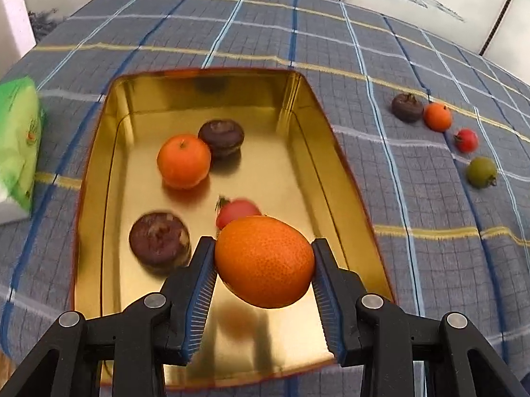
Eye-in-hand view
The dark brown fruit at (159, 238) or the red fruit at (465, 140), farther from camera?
Farther: the red fruit

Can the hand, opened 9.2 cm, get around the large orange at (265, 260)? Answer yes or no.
Yes

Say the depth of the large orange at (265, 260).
The camera is 9.6 cm from the large orange at (265, 260).

